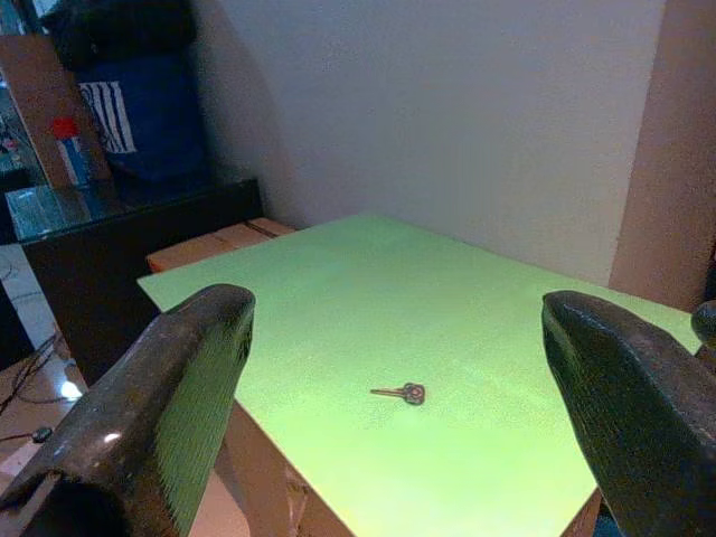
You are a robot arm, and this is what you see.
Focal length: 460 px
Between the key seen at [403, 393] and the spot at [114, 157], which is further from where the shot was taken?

The spot at [114, 157]

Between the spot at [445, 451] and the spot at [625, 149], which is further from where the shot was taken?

The spot at [625, 149]

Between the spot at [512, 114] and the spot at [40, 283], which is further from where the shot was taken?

The spot at [40, 283]

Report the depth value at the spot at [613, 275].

~57.9 centimeters

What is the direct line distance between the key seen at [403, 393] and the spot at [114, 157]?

~109.0 centimeters

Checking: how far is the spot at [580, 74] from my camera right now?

~52.1 centimeters

